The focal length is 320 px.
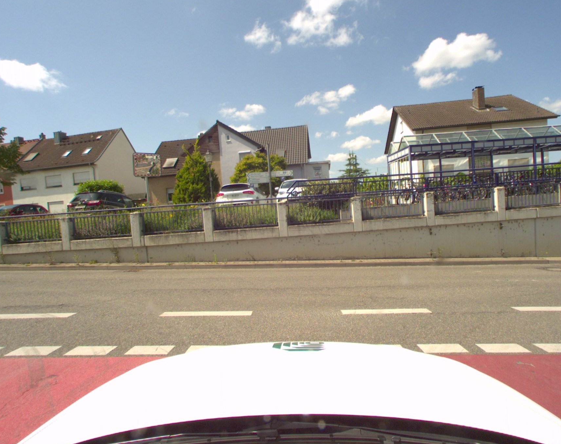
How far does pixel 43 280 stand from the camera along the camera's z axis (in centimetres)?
924

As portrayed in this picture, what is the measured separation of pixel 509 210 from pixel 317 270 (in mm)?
7194

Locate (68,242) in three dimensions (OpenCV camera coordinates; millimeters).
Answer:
(-7389, 710, 11436)

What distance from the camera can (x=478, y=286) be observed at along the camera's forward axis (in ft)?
23.2

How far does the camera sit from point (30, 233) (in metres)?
12.3

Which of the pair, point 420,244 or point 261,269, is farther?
point 420,244

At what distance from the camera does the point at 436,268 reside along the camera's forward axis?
9521 millimetres

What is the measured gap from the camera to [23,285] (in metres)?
8.38

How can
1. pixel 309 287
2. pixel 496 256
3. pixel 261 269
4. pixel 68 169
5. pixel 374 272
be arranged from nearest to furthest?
pixel 309 287 < pixel 374 272 < pixel 261 269 < pixel 496 256 < pixel 68 169

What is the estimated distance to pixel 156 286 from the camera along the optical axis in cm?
773

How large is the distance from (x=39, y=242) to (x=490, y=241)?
1629 centimetres

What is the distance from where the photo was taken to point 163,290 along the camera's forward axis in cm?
721

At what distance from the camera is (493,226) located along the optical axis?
35.7 ft

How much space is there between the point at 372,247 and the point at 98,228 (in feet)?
32.5

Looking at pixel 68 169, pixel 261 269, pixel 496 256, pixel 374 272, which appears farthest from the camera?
pixel 68 169

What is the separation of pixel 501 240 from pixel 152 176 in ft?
42.6

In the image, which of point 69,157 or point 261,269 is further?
point 69,157

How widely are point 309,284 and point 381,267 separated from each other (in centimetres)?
353

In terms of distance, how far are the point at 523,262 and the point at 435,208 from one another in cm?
333

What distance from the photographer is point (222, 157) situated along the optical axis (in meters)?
31.6

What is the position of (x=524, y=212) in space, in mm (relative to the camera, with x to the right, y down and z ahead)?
(8574, -319, 10725)

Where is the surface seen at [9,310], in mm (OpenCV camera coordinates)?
(-4900, 1582, 5978)
